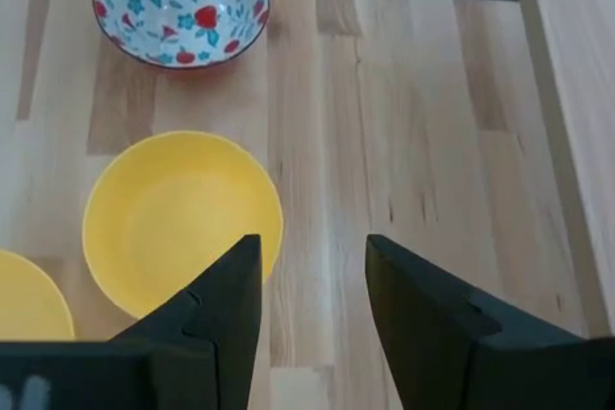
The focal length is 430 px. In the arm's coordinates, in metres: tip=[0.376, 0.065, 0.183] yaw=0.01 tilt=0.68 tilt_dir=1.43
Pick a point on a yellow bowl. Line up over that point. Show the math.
Yellow bowl: at (180, 238)
Spot straight below the gripper: (251, 290)
Error right in the picture ≈ -0.050 m
Error up in the picture ≈ 0.033 m
Picture right, in the arm's axes = (cos(yaw), sin(yaw)) = (cos(0.01), sin(0.01)) = (1.000, 0.010)
Picture up, in the arm's axes = (-sin(yaw), cos(yaw)) = (-0.010, 1.000)
Move = error right × picture right + error up × picture up = -0.050 × (1.000, 0.010) + 0.033 × (-0.010, 1.000) = (-0.050, 0.033) m
New position = tip + move = (0.376, 0.065) + (-0.050, 0.033) = (0.326, 0.098) m
Length of the move = √((-0.050)² + 0.033²) = 0.060 m
Lined up already (within 0.02 m)? 0.060 ≥ 0.02, so no
